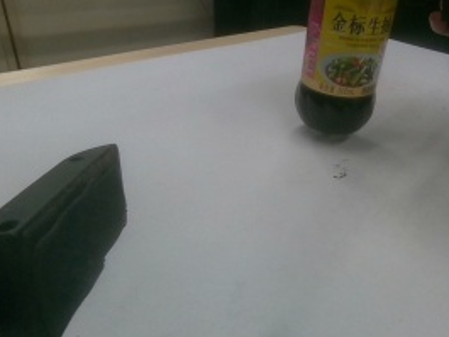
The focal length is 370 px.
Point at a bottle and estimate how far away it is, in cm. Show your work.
Location: (349, 16)
Opposite edges: (307, 33), (385, 45)
Span in pixels = √((385 - 307)² + (45 - 33)²) = 79 px
True span ≈ 5.9 cm
Depth = focal length · true span / span in pixels = 370 · 5.9 / 79 = 27.6 cm
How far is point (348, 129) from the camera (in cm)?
30.2
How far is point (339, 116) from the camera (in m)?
0.293
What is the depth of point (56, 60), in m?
1.439
